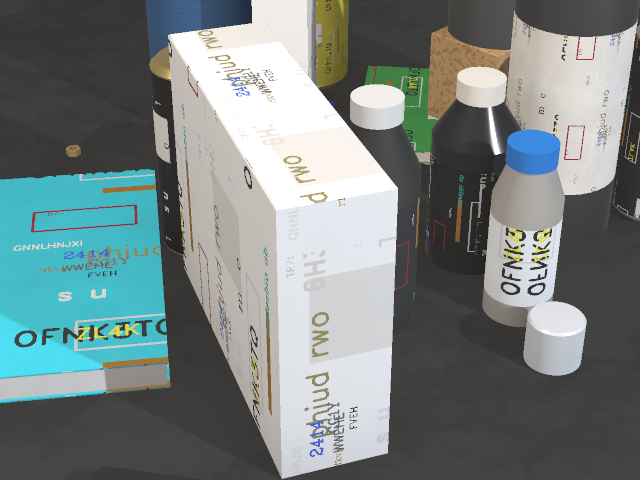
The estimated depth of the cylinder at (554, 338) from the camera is 70 centimeters.
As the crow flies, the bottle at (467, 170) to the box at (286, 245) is 22 centimeters.
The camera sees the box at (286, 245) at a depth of 56 centimeters.
